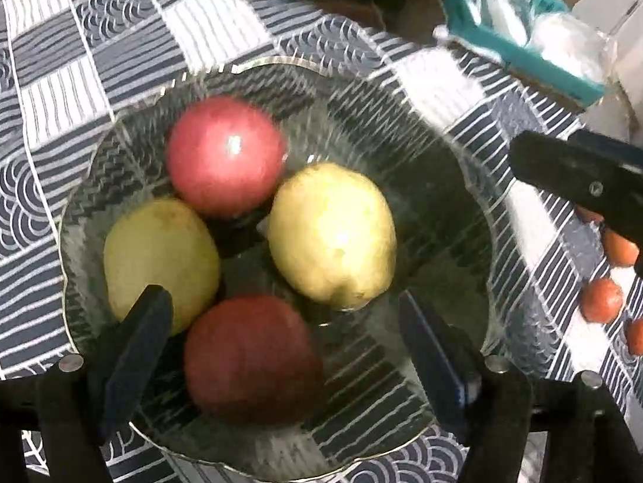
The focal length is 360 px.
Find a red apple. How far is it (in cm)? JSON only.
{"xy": [227, 156], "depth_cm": 18.2}
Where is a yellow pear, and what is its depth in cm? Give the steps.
Position in the image: (333, 232)
Edges: (312, 300), (355, 171)
Size in the image = sqrt((355 - 312)^2 + (300 - 171)^2) = 136 px
Actual size ≈ 7.1 cm
Distance from the camera = focal length * actual size / size in the image = 360 * 7.1 / 136 = 18.8 cm
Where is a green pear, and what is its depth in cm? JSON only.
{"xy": [162, 259], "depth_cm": 15.7}
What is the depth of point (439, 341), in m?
0.080
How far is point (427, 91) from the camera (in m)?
0.285
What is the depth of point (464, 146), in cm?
26.5
